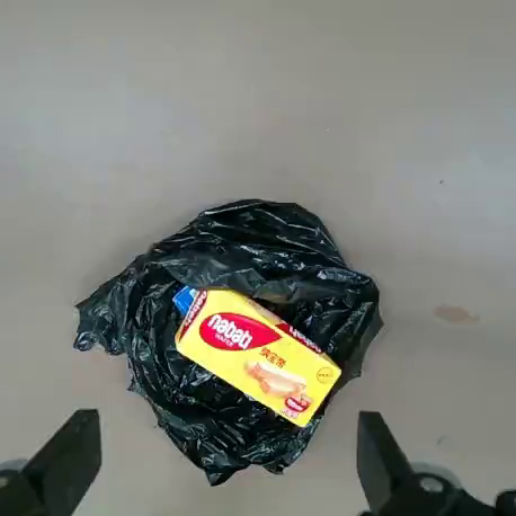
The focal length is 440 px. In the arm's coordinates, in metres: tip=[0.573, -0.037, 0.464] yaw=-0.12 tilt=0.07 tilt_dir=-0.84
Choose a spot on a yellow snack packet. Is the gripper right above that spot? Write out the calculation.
Yellow snack packet: at (258, 354)
Spot straight below the gripper: (237, 274)
Offset right in the image ~ 0.025 m
Offset up in the image ~ -0.113 m
Image right, in the arm's axes = (cos(yaw), sin(yaw)) = (cos(-0.12), sin(-0.12)) = (0.993, -0.120)
Image up, in the arm's axes = (-sin(yaw), cos(yaw)) = (0.120, 0.993)
Move = offset right * image right + offset up * image up = 0.025 * (0.993, -0.120) + (-0.113) * (0.120, 0.993) = (0.011, -0.115) m
Target = tip + move = (0.573, -0.037) + (0.011, -0.115) = (0.584, -0.152) m
Length of the move = sqrt(0.011**2 + (-0.115)**2) = 0.116 m
Lined up (within 0.02 m)? 0.116 >= 0.02, so no
